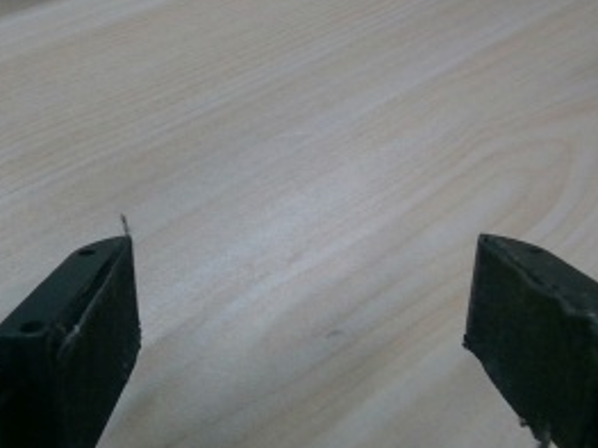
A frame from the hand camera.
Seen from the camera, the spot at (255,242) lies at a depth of 133 millimetres.
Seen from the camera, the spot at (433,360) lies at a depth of 124 millimetres.
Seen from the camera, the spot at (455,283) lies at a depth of 138 millimetres.
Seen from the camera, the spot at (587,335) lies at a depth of 69 millimetres.
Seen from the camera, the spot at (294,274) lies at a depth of 130 millimetres.
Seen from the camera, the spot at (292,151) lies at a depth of 151 millimetres.
